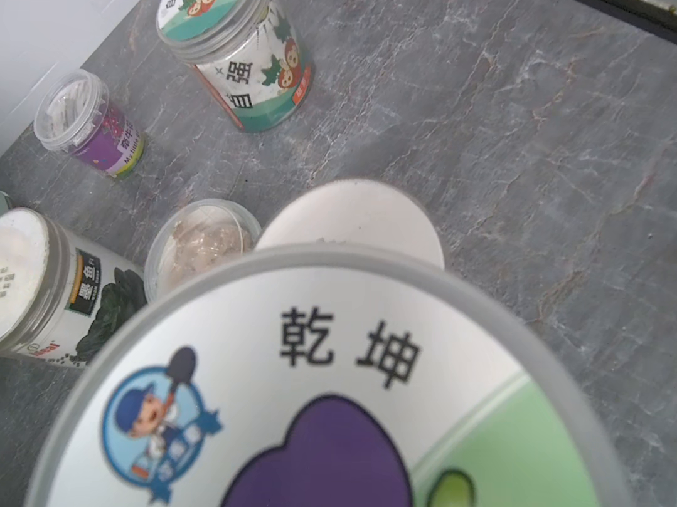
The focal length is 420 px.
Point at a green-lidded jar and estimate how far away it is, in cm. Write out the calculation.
Position in the image: (224, 26)
Edges: (186, 63), (285, 14)
Apparent size = sqrt((285 - 186)^2 + (63 - 14)^2) = 110 px
True size ≈ 7.3 cm
Distance from the camera = focal length * true size / apparent size = 420 * 7.3 / 110 = 27.9 cm
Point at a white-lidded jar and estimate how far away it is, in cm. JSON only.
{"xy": [44, 294], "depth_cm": 23.9}
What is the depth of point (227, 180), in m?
0.339
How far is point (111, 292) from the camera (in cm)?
27.8
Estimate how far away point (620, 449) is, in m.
0.192
